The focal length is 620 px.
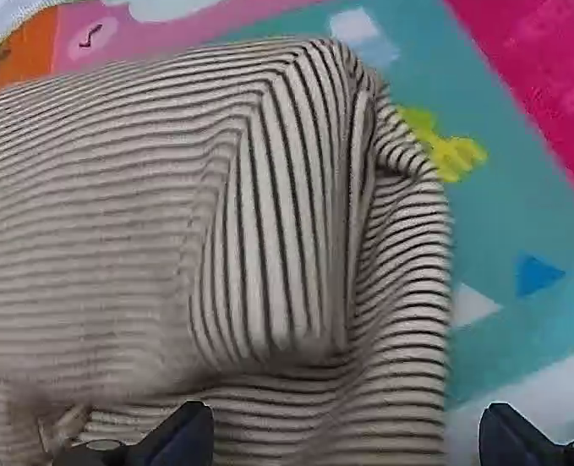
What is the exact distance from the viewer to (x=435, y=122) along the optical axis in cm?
21.9

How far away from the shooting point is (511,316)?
6.69 inches

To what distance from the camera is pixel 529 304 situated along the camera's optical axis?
0.170m

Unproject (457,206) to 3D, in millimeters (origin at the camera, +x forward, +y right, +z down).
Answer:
(197, 54, -9)

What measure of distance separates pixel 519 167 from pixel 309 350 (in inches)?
4.15

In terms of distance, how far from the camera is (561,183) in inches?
7.42

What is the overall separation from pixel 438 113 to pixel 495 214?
5.0 centimetres

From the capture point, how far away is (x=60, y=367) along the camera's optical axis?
16.4 centimetres

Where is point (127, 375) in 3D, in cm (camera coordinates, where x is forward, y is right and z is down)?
(16.0, -4.2, 3.7)

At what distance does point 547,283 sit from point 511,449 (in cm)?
7.7

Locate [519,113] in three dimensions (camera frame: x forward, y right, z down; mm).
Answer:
(210, 81, -43)

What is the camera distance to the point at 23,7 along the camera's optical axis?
405 mm

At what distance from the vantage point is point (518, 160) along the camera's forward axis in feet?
0.653

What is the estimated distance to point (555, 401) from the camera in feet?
0.497

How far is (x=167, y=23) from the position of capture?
11.98 inches
